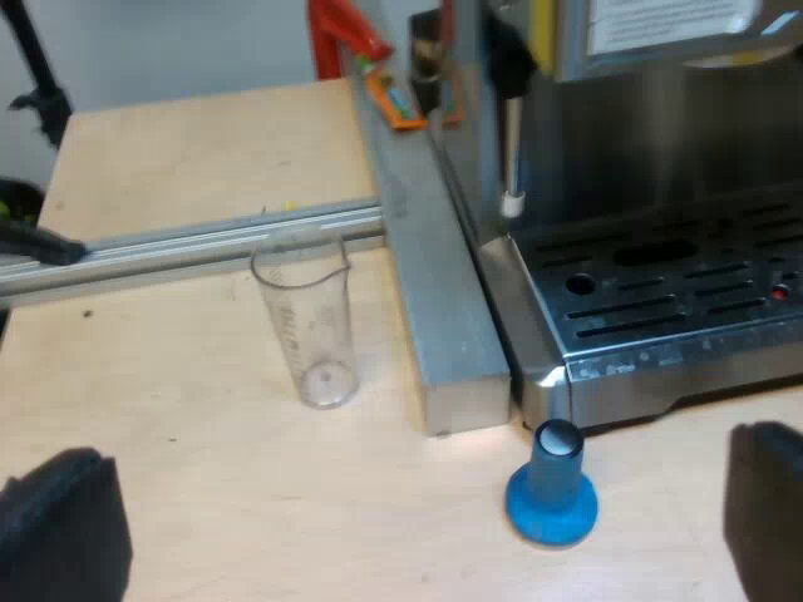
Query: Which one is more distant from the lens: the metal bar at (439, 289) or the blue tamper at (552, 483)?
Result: The metal bar is further away.
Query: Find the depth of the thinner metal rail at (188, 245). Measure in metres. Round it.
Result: I'd say 0.57 m.
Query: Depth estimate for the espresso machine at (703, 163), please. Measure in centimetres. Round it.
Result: 50 cm or so.
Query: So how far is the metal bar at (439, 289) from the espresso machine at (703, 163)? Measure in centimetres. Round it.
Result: I'd say 19 cm.
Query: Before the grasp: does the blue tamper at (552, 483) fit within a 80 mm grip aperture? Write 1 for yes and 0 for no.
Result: 1
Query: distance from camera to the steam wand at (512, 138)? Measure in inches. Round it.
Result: I'd estimate 18 in.
